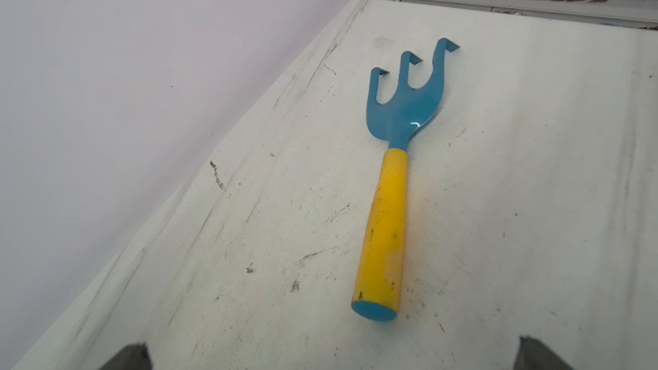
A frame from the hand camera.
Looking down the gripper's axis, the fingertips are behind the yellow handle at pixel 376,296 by 0.084 m.
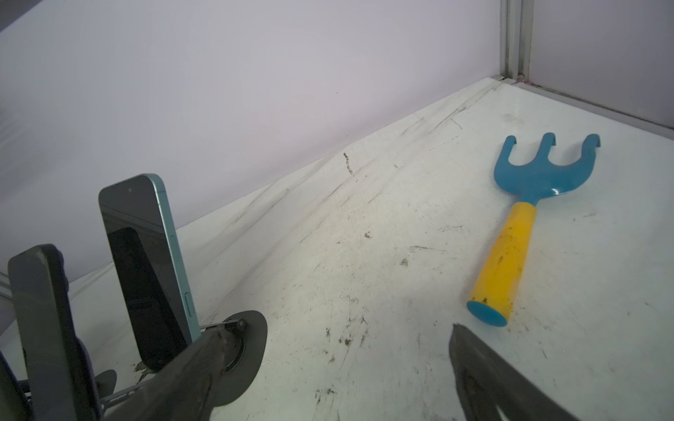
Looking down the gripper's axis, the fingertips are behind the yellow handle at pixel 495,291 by 0.060 m.
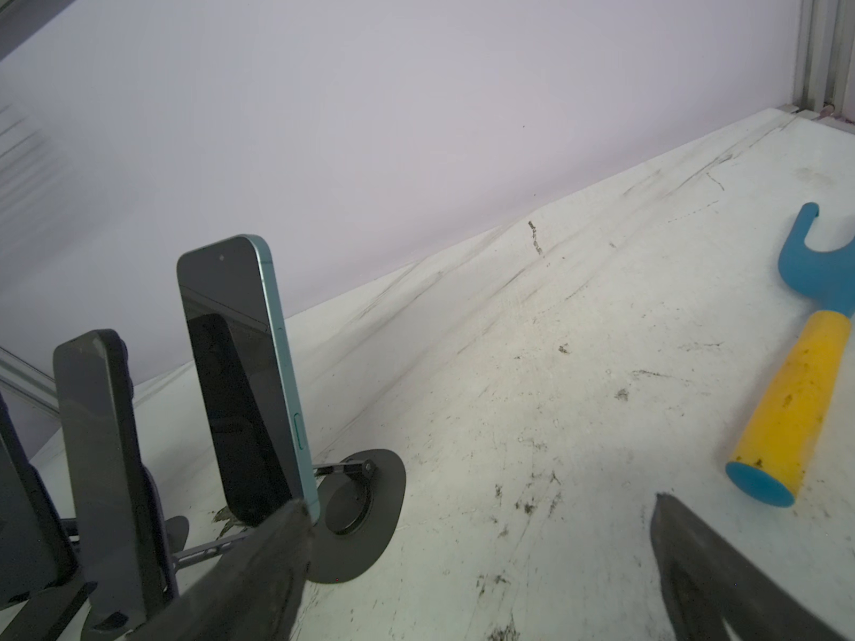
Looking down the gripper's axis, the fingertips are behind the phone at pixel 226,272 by 0.110 m.
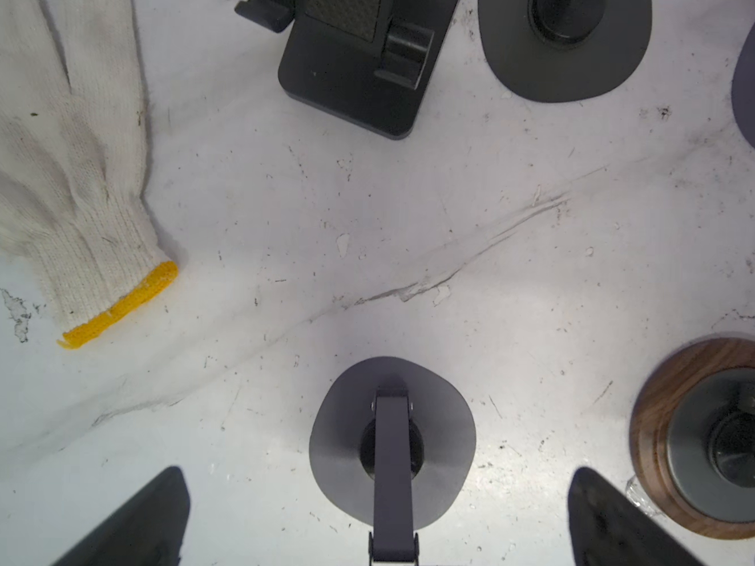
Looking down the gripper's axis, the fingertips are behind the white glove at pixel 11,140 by 0.136 m.
